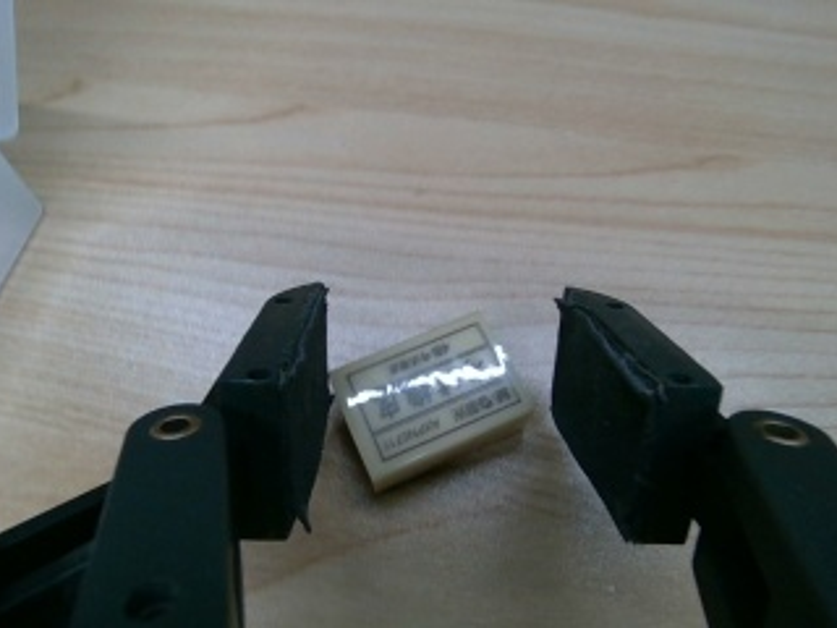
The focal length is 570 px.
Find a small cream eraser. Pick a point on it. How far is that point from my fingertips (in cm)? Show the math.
Where the fingertips would meet: at (441, 346), depth: about 11.2 cm
Small cream eraser: at (432, 399), depth: about 10.5 cm
Forward = object depth - fingertip depth = 10.5 - 11.2 = -0.7 cm
Right of the fingertips: about -0.2 cm
Down from the fingertips: about 0.9 cm
Distance = sqrt(forward^2 + right^2 + down^2) = sqrt((-0.7)^2 + (-0.2)^2 + 0.9^2) = 1.2 cm
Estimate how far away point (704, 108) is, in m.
0.153
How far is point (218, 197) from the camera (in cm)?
14.2
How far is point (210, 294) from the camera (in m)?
0.129
